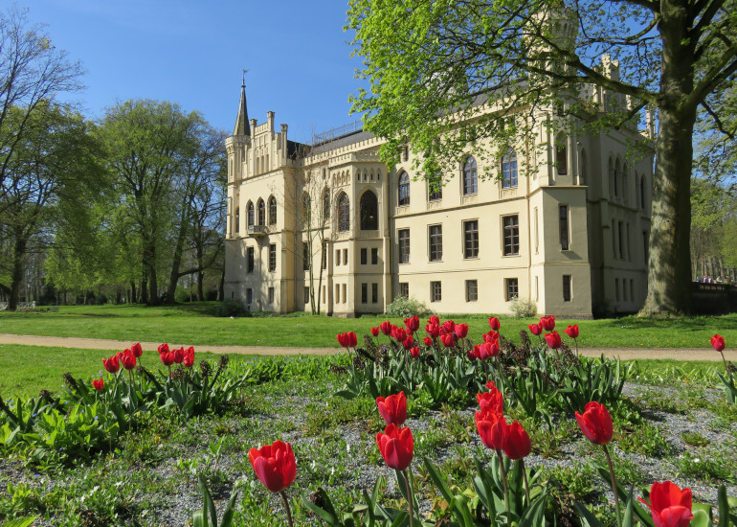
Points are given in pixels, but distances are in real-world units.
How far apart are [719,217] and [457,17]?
21.2 metres

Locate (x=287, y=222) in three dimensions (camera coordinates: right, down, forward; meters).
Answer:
(-6.02, -3.03, 35.53)

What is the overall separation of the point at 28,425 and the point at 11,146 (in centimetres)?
3192

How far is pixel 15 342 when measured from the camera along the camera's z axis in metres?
14.1

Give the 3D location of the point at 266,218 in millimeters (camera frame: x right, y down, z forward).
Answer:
(-7843, -3424, 36719)

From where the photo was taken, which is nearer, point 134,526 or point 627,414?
point 134,526

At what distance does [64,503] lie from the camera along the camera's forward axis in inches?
121

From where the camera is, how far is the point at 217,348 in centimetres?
1260

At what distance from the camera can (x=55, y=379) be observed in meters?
7.52

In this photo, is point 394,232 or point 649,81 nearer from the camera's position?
point 649,81

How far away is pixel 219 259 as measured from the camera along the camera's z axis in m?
46.9

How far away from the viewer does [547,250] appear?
2341cm

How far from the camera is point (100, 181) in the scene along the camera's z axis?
30594 mm

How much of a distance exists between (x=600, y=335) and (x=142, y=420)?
469 inches

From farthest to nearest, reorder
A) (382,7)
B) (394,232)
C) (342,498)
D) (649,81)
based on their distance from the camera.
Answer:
(394,232)
(649,81)
(382,7)
(342,498)

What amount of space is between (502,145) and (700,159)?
8.81 meters

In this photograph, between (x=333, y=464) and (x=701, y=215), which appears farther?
(x=701, y=215)

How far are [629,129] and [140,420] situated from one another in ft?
100

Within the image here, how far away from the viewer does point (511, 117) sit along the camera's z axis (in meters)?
16.0

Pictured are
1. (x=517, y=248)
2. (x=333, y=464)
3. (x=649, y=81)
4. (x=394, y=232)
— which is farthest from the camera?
(x=394, y=232)

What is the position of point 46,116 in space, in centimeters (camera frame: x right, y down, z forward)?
(-1997, -911, 2959)

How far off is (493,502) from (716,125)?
20.8 metres

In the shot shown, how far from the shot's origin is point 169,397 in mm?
4902
